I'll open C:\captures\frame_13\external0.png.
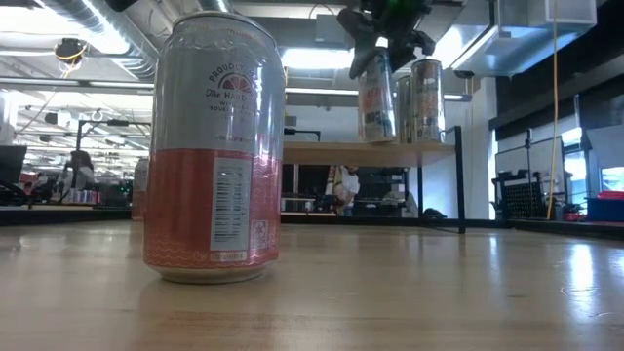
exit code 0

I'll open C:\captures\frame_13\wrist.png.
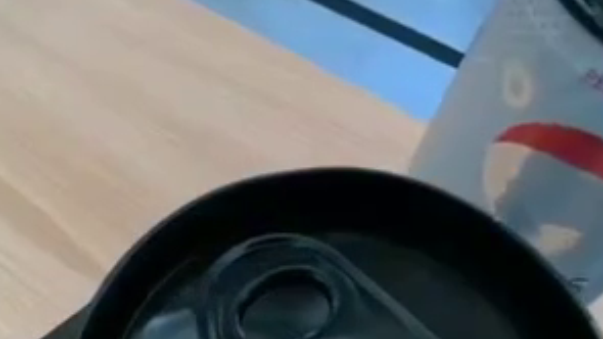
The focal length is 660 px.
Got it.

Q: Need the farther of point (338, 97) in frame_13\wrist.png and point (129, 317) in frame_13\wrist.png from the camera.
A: Point (338, 97) in frame_13\wrist.png
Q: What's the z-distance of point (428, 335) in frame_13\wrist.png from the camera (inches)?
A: 3 in
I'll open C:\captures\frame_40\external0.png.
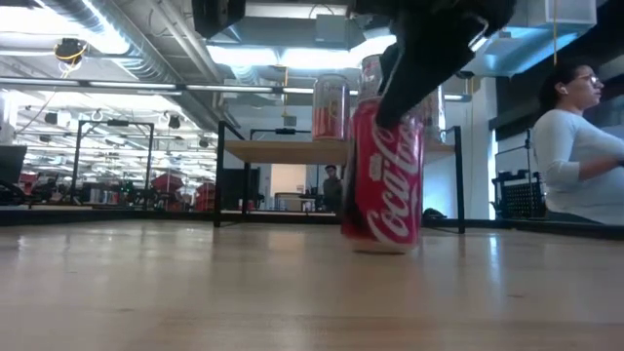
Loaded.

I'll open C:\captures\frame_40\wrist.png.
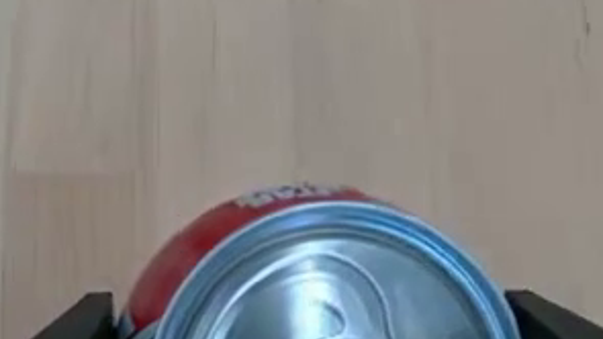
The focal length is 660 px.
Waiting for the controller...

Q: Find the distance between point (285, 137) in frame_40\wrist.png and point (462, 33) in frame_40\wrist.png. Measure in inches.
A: 3 in
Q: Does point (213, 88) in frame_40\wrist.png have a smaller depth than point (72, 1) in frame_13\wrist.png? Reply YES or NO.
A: YES
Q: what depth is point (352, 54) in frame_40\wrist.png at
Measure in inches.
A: 10 in
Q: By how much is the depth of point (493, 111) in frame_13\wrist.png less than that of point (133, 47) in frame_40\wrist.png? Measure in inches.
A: 4 in
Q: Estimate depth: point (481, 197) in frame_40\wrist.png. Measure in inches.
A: 9 in
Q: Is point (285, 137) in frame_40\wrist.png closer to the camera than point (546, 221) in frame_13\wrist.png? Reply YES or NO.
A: NO
